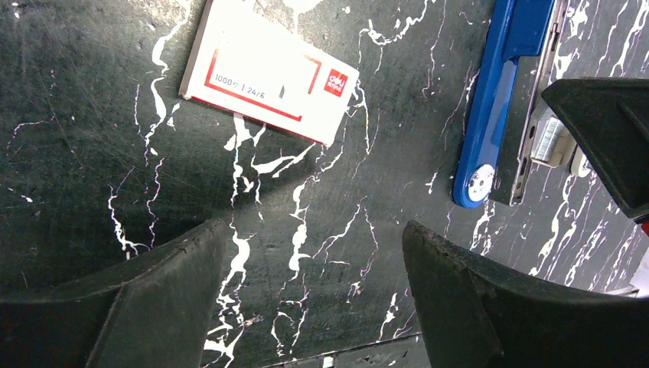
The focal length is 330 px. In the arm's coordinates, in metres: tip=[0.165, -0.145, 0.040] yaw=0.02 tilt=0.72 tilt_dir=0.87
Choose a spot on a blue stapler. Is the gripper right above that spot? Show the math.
Blue stapler: pixel (519, 30)
Spot straight below the gripper: (285, 203)
Offset right in the image ≈ 0.147 m
Offset up in the image ≈ 0.088 m
Image right, in the arm's axes = (cos(yaw), sin(yaw)) = (cos(0.02), sin(0.02)) = (1.000, 0.020)
Image up, in the arm's axes = (-sin(yaw), cos(yaw)) = (-0.020, 1.000)
Move = offset right × image right + offset up × image up = 0.147 × (1.000, 0.020) + 0.088 × (-0.020, 1.000) = (0.145, 0.091) m
Target = tip + move = (0.165, -0.145) + (0.145, 0.091) = (0.310, -0.054) m
Length of the move = √(0.145² + 0.091²) = 0.171 m
Lined up (within 0.02 m)? 0.171 ≥ 0.02, so no
